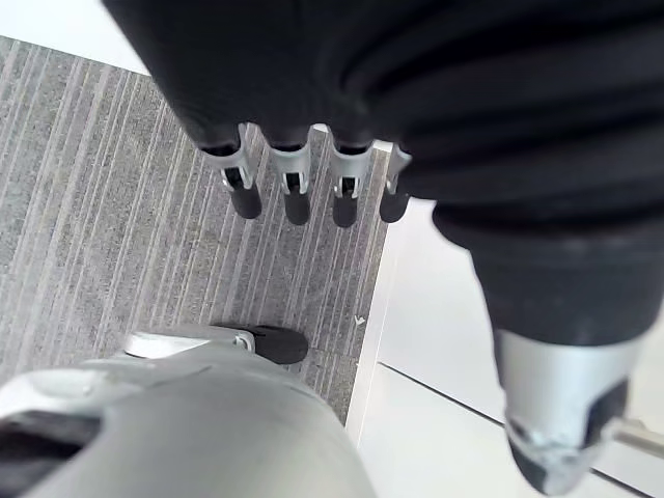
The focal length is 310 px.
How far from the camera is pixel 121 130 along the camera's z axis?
55.8 centimetres

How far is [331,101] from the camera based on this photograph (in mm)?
71

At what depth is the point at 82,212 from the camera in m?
0.533

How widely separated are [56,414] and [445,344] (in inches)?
12.57

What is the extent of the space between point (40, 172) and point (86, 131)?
0.331 feet

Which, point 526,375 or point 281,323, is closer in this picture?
point 526,375

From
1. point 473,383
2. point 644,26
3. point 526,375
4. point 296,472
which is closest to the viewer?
point 644,26

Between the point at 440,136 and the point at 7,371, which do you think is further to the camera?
the point at 7,371

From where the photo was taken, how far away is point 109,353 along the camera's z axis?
0.527 m

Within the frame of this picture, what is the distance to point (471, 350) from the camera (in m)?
0.306

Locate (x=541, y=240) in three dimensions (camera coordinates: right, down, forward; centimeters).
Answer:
(3.9, -0.3, 6.2)

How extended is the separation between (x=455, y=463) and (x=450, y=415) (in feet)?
0.130

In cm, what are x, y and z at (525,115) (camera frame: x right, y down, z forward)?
(3.0, -2.3, 5.2)

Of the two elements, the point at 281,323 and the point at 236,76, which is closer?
the point at 236,76

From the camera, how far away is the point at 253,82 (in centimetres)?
6.9

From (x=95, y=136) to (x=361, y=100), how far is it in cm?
67.1

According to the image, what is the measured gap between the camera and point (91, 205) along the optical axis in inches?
21.13

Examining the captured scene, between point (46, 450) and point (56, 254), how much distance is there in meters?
0.545

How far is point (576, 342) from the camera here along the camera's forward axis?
77 millimetres

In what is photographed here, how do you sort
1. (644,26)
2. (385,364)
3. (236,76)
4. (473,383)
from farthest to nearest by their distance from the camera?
(385,364) → (473,383) → (236,76) → (644,26)

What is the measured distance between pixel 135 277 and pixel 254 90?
581mm

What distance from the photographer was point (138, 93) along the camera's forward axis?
0.570 metres

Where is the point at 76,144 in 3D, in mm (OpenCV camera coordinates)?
(-459, -191, 541)
